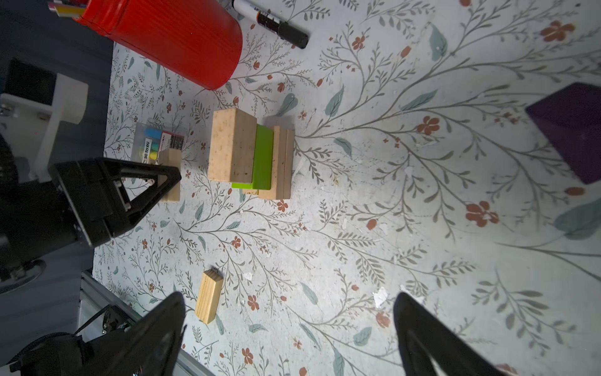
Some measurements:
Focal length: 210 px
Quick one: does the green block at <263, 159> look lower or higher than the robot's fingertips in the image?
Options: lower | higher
higher
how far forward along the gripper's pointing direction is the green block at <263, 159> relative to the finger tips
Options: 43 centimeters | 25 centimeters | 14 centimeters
14 centimeters
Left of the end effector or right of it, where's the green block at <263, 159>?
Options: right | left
left
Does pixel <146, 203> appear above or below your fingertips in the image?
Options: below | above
above
